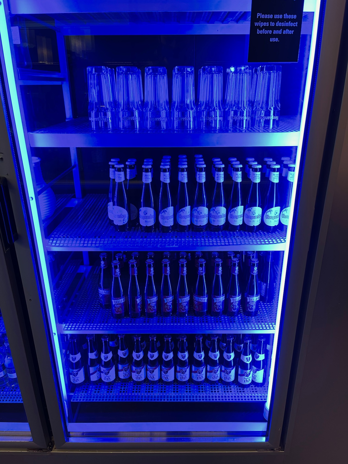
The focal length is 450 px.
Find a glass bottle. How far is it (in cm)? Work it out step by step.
Position in the image: (182, 200)
Endpoints: (182, 162), (182, 231)
Size in the image = 231 - 162 = 69 px
Actual size ~ 22.2 cm
Distance = focal length * actual size / size in the image = 450 * 22.2 / 69 = 144.8 cm
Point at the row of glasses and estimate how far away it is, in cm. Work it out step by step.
Position in the image: (183, 108)
Endpoints: (90, 98), (278, 98)
Size in the image = 278 - 90 = 188 px
Actual size ~ 57.8 cm
Distance = focal length * actual size / size in the image = 450 * 57.8 / 188 = 138.4 cm
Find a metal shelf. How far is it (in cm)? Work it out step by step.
Position in the image: (162, 138)
Endpoints: (30, 136), (297, 136)
Size in the image = 297 - 30 = 267 px
Actual size ~ 73.2 cm
Distance = focal length * actual size / size in the image = 450 * 73.2 / 267 = 123.4 cm
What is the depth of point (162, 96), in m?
1.392
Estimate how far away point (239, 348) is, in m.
1.666
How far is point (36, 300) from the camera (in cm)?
131.7
